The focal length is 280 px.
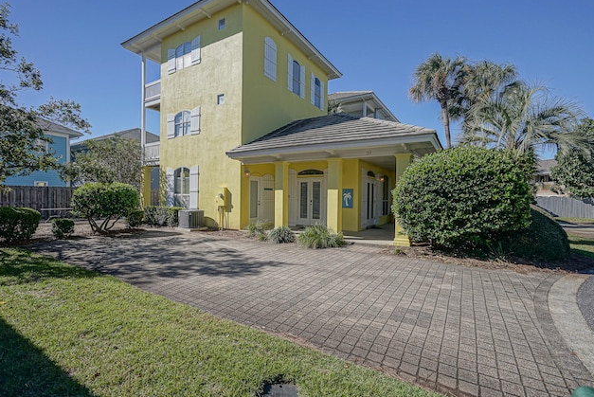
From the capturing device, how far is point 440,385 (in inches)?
102

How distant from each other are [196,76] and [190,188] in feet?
18.8

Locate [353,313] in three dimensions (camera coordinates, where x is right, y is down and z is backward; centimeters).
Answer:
(85, 171, -410)

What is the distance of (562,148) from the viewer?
8.63 metres

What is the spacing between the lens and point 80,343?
10.1 feet

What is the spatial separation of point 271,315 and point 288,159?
8.12m

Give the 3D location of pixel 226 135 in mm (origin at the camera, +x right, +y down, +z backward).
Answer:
(-3318, -2961, -13027)

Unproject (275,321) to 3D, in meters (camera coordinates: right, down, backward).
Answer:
(-0.30, 1.70, -3.79)

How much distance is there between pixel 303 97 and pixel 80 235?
13.1 meters

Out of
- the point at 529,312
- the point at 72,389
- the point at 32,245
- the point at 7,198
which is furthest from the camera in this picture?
the point at 7,198

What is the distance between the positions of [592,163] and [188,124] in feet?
73.6

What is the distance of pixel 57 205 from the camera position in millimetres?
16752

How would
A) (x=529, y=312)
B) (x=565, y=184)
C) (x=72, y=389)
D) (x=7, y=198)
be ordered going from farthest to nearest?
(x=565, y=184) → (x=7, y=198) → (x=529, y=312) → (x=72, y=389)

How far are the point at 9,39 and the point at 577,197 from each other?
2806 centimetres

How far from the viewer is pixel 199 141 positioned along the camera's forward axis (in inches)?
554

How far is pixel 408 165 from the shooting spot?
8.96 meters

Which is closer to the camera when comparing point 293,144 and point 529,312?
point 529,312

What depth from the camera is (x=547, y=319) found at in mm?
4025

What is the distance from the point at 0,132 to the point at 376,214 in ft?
47.5

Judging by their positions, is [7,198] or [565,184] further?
[565,184]

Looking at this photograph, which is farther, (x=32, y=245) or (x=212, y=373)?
(x=32, y=245)

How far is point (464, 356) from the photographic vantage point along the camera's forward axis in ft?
10.0

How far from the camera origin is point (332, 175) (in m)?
10.5
